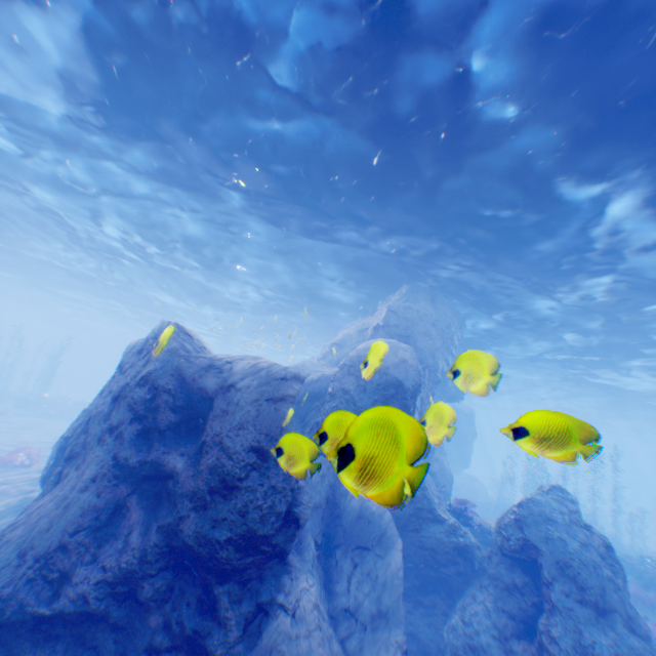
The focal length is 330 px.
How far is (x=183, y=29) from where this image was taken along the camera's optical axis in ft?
23.0

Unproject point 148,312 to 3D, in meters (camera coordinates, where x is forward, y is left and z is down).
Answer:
(37.41, 20.51, -1.81)

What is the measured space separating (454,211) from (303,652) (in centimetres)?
1134

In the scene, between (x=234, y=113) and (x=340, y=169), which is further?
(x=340, y=169)

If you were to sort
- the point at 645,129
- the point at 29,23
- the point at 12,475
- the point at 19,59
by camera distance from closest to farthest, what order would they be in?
the point at 645,129 → the point at 29,23 → the point at 19,59 → the point at 12,475

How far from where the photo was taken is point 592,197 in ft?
29.2

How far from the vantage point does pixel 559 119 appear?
7137 millimetres

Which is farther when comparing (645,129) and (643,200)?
(643,200)

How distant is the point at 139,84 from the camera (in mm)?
8570

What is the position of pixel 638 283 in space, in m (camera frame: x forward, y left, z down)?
(12.22, -11.55, -1.66)

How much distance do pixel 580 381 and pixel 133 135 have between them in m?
33.0

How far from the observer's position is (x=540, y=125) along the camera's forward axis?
24.1ft

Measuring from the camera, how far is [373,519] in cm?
875

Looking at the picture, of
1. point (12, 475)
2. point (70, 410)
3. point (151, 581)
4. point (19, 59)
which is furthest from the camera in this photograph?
point (70, 410)

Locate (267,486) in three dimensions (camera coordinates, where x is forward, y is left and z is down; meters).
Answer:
(5.59, 1.04, 2.70)

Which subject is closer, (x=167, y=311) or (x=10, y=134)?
(x=10, y=134)

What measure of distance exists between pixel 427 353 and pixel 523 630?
8.50 m

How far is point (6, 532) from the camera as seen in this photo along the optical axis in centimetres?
594

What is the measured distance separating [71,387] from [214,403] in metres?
88.4

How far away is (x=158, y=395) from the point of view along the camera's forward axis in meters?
6.45

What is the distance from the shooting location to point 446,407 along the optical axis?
13.5 ft

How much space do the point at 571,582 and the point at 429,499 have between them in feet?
11.7

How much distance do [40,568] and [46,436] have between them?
23857 millimetres
